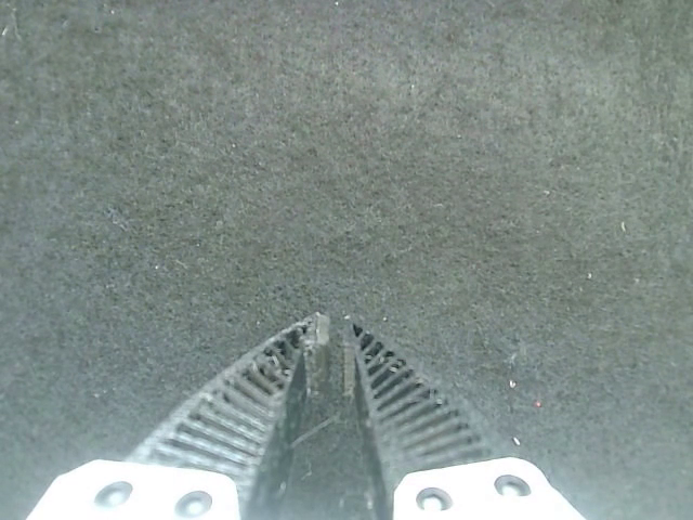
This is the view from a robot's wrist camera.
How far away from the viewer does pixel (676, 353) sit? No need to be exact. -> About 6 inches
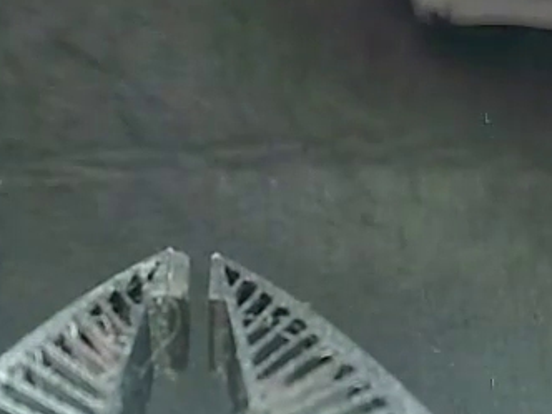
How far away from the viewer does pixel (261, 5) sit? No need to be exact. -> About 12 inches
